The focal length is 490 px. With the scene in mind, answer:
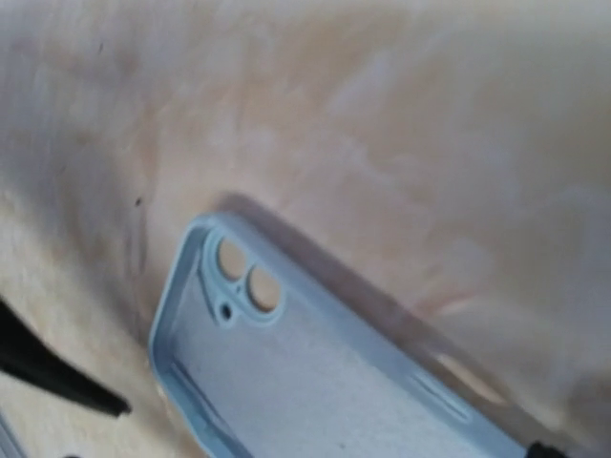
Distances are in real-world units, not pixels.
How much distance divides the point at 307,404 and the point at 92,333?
0.475 feet

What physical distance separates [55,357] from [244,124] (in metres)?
0.105

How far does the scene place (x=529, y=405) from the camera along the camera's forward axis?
0.106 m

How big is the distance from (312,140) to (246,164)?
28 mm

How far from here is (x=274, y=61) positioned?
0.152m

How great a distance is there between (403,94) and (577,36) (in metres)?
0.046

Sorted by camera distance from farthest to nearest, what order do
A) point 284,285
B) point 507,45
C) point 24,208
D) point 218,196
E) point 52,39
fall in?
point 24,208 > point 52,39 > point 218,196 > point 284,285 > point 507,45

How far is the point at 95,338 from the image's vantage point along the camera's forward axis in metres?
0.237

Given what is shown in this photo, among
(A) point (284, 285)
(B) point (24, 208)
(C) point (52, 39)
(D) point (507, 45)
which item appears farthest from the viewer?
(B) point (24, 208)

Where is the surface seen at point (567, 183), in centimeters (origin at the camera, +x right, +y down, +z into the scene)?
(6.0, -1.0, 10.0)

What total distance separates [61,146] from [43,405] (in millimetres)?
175

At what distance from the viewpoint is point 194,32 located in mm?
177

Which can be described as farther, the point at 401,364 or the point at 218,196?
the point at 218,196

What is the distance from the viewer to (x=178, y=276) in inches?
7.15

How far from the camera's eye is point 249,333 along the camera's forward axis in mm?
161

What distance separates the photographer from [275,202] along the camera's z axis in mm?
154

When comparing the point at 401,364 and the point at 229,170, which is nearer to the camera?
the point at 401,364

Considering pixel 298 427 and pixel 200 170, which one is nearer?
pixel 298 427

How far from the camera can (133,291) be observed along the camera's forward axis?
210 millimetres

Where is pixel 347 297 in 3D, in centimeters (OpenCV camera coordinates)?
(1.3, 2.0, 13.9)

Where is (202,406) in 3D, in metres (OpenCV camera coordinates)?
(-0.038, 0.069, 0.181)

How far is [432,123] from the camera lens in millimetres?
120

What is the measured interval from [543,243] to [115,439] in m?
0.226
